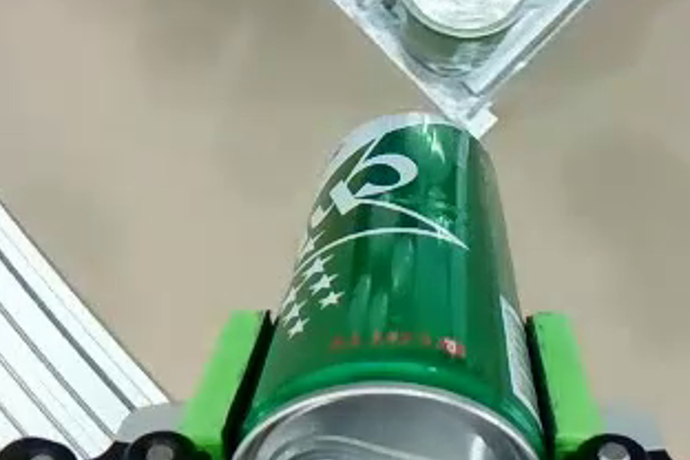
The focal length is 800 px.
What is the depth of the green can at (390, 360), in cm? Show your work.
True span ≈ 4.1 cm
Edge pixels: (264, 356), (531, 365)
Span in pixels = √((531 - 264)² + (365 - 356)²) = 267 px
Distance = focal length × true span / span in pixels = 800 × 4.1 / 267 = 12.3 cm
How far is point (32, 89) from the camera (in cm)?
43.4
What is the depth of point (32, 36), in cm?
43.6
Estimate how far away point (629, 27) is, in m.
0.423
